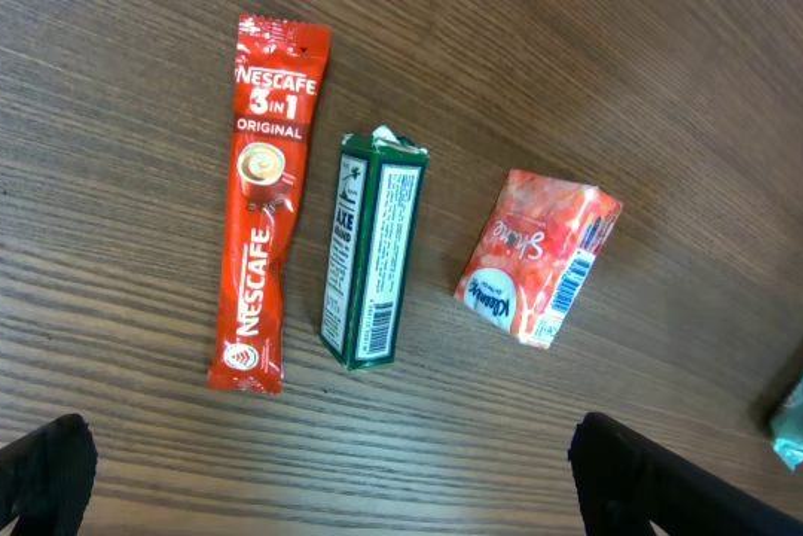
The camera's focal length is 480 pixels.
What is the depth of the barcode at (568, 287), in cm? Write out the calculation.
Physical size ≈ 2.9 cm
Edges: (556, 311), (587, 252)
Apparent size = √((587 − 556)² + (311 − 252)²) = 67 px
Distance from the camera = focal length × physical size / apparent size = 480 × 2.9 / 67 = 20.8 cm
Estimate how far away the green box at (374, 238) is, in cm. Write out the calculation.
Physical size ≈ 10.0 cm
Edges: (358, 368), (388, 130)
Apparent size = √((388 − 358)² + (368 − 130)²) = 240 px
Distance from the camera = focal length × physical size / apparent size = 480 × 10.0 / 240 = 20.0 cm
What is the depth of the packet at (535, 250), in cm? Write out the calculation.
Physical size ≈ 7.2 cm
Edges: (497, 327), (570, 182)
Apparent size = √((570 − 497)² + (327 − 182)²) = 162 px
Distance from the camera = focal length × physical size / apparent size = 480 × 7.2 / 162 = 21.3 cm
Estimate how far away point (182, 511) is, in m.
0.245
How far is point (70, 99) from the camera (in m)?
0.169
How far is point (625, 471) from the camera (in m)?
0.079
